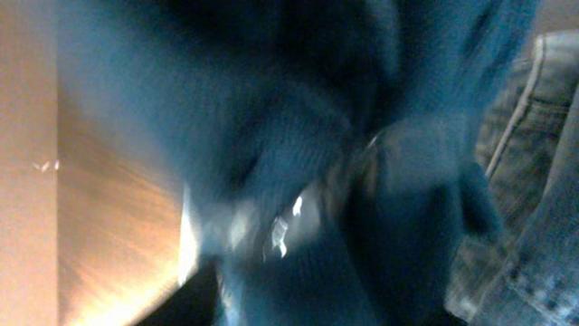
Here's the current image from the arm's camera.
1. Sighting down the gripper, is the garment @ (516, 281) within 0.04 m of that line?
no
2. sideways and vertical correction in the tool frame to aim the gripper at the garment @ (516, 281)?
The gripper should go 9.3 cm right and 2.2 cm down.
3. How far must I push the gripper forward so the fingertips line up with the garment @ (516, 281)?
Around 1.7 cm to go.
